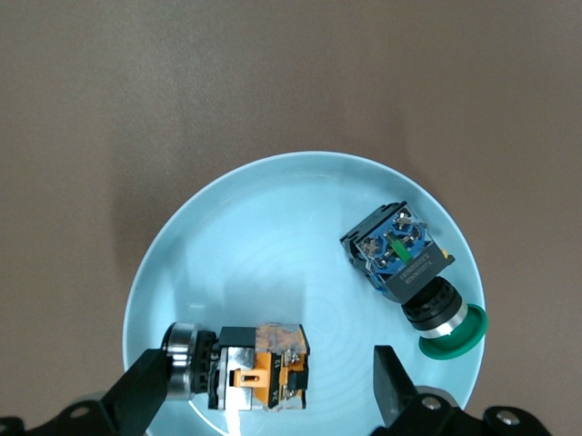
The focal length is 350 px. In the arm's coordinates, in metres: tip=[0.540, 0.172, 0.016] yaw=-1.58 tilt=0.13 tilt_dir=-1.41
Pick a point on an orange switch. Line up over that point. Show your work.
Orange switch: at (250, 367)
Going straight down, the gripper lands at: (271, 355)
Offset right in the picture ≈ -0.010 m
Offset up in the picture ≈ 0.000 m
Picture right, in the arm's axes = (cos(yaw), sin(yaw)) = (cos(-1.58), sin(-1.58)) = (-0.009, -1.000)
Picture up, in the arm's axes = (-sin(yaw), cos(yaw)) = (1.000, -0.009)
Move = offset right × picture right + offset up × picture up = -0.010 × (-0.009, -1.000) + 0.000 × (1.000, -0.009) = (0.000, 0.010) m
Target = tip + move = (0.540, 0.172) + (0.000, 0.010) = (0.540, 0.182) m
Distance to move = √(0.000² + 0.010²) = 0.010 m
Already lined up (within 0.02 m)? 0.010 < 0.02, so yes
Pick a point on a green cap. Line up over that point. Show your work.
Green cap: at (459, 337)
Going straight down, the gripper lands at: (271, 355)
Offset right in the picture ≈ 0.092 m
Offset up in the picture ≈ 0.003 m
Picture right, in the arm's axes = (cos(yaw), sin(yaw)) = (cos(-1.58), sin(-1.58)) = (-0.009, -1.000)
Picture up, in the arm's axes = (-sin(yaw), cos(yaw)) = (1.000, -0.009)
Move = offset right × picture right + offset up × picture up = 0.092 × (-0.009, -1.000) + 0.003 × (1.000, -0.009) = (0.002, -0.092) m
Target = tip + move = (0.540, 0.172) + (0.002, -0.092) = (0.542, 0.080) m
Distance to move = √(0.002² + (-0.092)²) = 0.092 m
Already lined up (within 0.02 m)? 0.092 ≥ 0.02, so no
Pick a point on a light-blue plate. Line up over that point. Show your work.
Light-blue plate: at (245, 245)
Going straight down, the gripper lands at: (271, 355)
Offset right in the picture ≈ -0.011 m
Offset up in the picture ≈ 0.049 m
Picture right, in the arm's axes = (cos(yaw), sin(yaw)) = (cos(-1.58), sin(-1.58)) = (-0.009, -1.000)
Picture up, in the arm's axes = (-sin(yaw), cos(yaw)) = (1.000, -0.009)
Move = offset right × picture right + offset up × picture up = -0.011 × (-0.009, -1.000) + 0.049 × (1.000, -0.009) = (0.049, 0.011) m
Target = tip + move = (0.540, 0.172) + (0.049, 0.011) = (0.589, 0.183) m
Distance to move = √(0.049² + 0.011²) = 0.050 m
Already lined up (within 0.02 m)? 0.050 ≥ 0.02, so no
